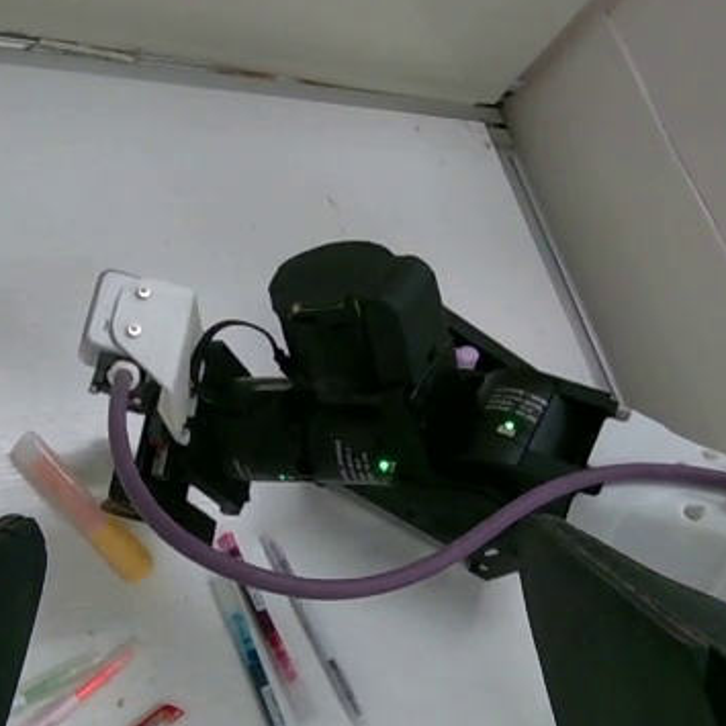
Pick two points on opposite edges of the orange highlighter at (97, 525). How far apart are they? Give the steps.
Real span ~ 11.8 cm
Endpoints: (19, 443), (144, 575)
Apparent span = sqrt((144 - 19)**2 + (575 - 443)**2) = 182 px
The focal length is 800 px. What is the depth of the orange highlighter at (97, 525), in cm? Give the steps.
Depth = focal length * real span / apparent span = 800 * 11.8 / 182 = 51.9 cm
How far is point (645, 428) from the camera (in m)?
0.35
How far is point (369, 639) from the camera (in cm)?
59.2
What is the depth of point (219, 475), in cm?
42.8
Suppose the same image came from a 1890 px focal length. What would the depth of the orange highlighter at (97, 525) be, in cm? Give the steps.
Depth = focal length * real span / apparent span = 1890 * 11.8 / 182 = 122.5 cm
